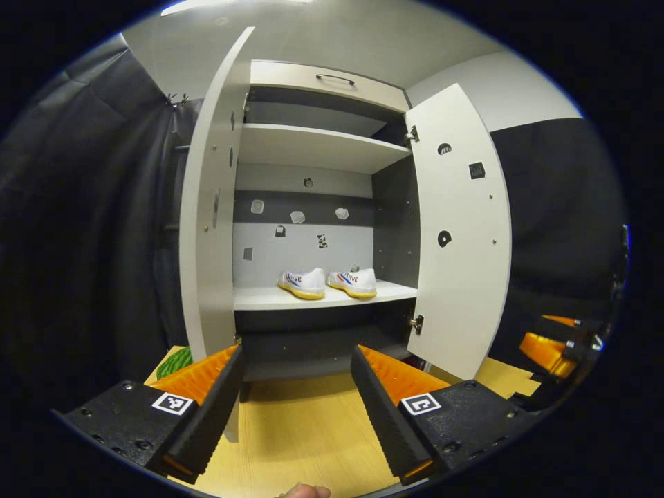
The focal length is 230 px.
(1) Give me the depth of pixel column 196, row 392. A rough figure will do. Write numbers in words.
Solution: Seven centimetres
(2) depth of pixel column 256, row 329
A rough figure will do. Write numbers in words.
Solution: Sixty-five centimetres
(3) Between pixel column 415, row 190 and pixel column 209, row 146, which is nearer the lens?
Solution: Pixel column 209, row 146
(4) From this vantage point, how far off is pixel column 295, row 373? A rough figure will do. Write numbers in words.
Solution: Forty-three centimetres
(5) Quick check: how far is pixel column 256, row 329 from pixel column 367, row 277? A rough figure will do. Write numbers in words.
Solution: Forty-two centimetres
